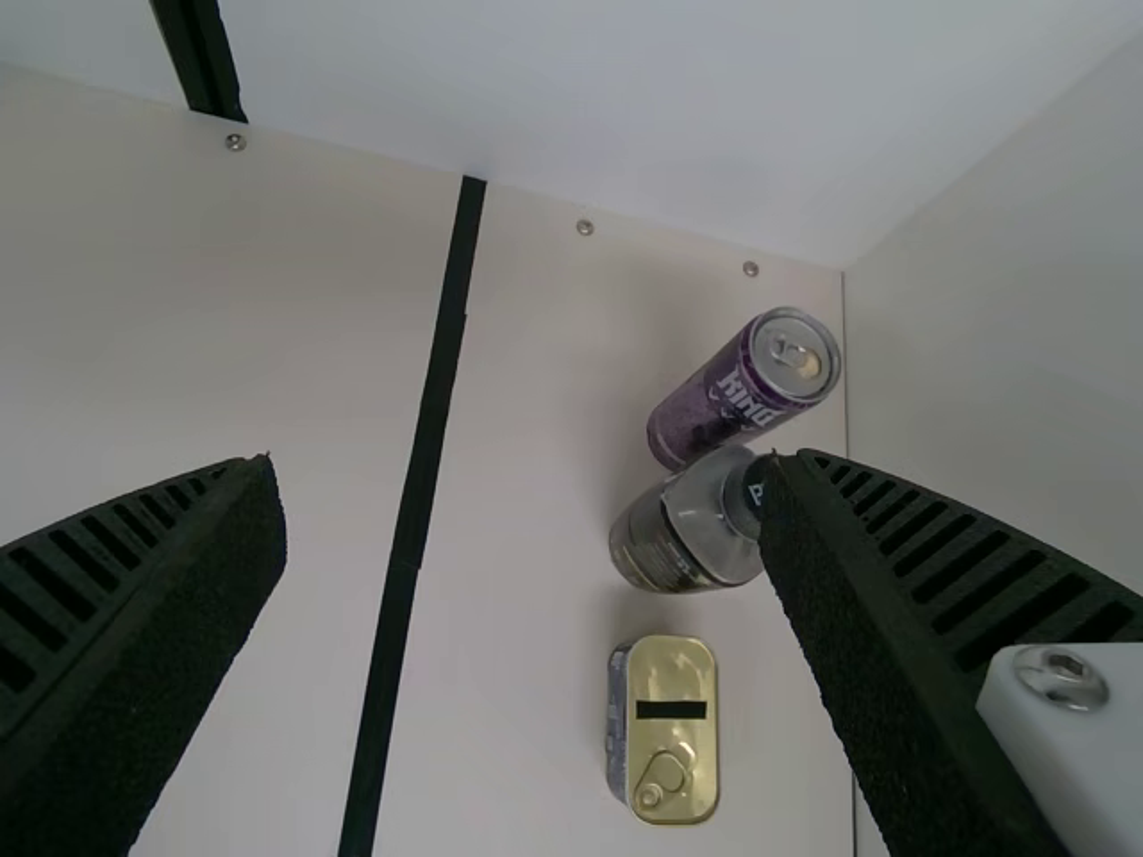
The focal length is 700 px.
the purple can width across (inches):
2
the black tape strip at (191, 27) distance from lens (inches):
17
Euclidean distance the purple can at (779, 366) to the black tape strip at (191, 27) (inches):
16
